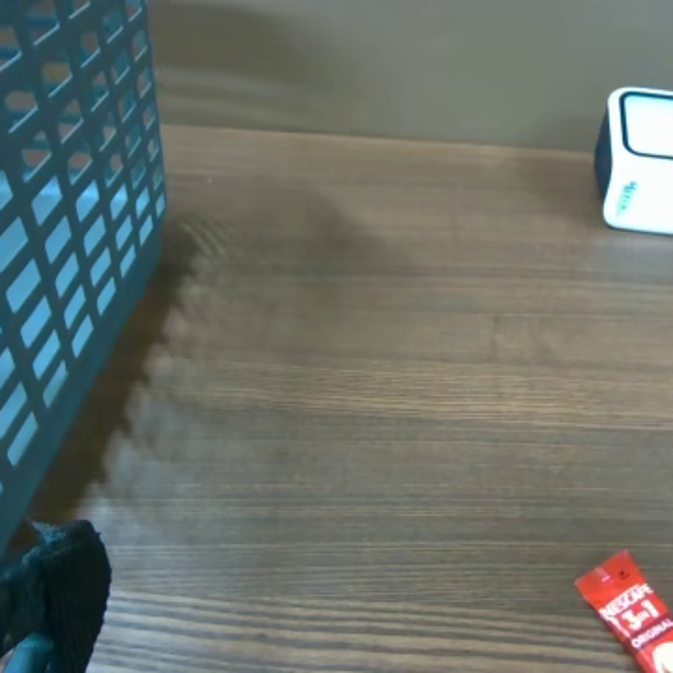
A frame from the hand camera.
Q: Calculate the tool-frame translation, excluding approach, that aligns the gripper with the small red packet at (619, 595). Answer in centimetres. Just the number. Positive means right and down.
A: [+10.6, +17.9]
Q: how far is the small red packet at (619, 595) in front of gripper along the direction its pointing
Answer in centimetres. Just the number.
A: 14.6
